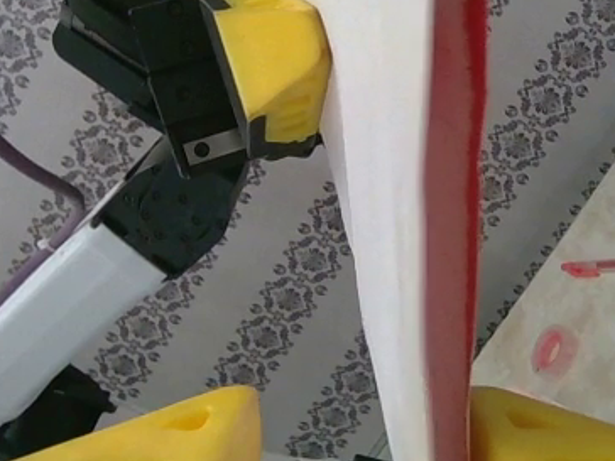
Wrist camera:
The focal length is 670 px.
- need distance the spot at pixel (x=49, y=196) to the spot at pixel (x=169, y=434)
[1] 74.7 cm
[2] 42.7 cm
- [1] 74.7 cm
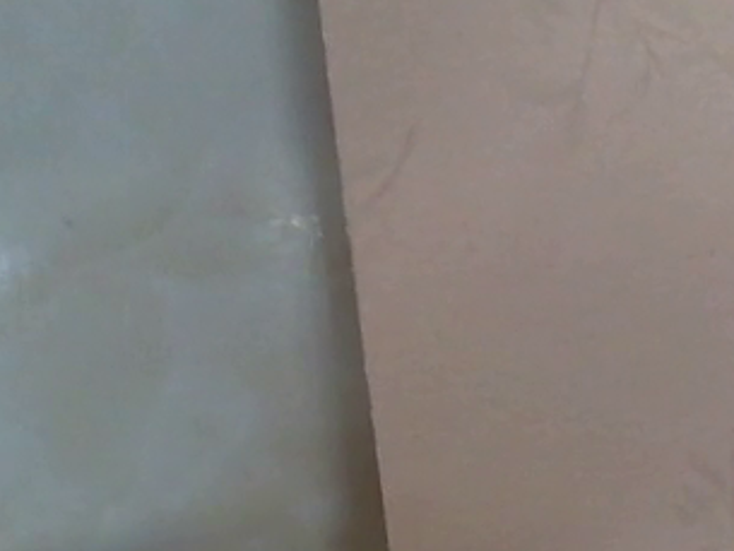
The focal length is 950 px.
- need distance the spot at pixel (x=629, y=234) to the spot at pixel (x=465, y=275)
(in centimeters)
- 1.9 cm
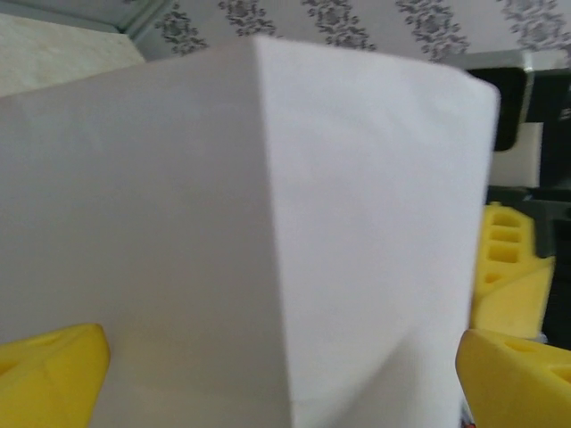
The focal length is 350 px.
- need distance the spot at pixel (x=300, y=24) to the spot at pixel (x=525, y=330)
[1] 17.8 cm
[2] 34.9 cm
[3] 68.5 cm
- [3] 68.5 cm
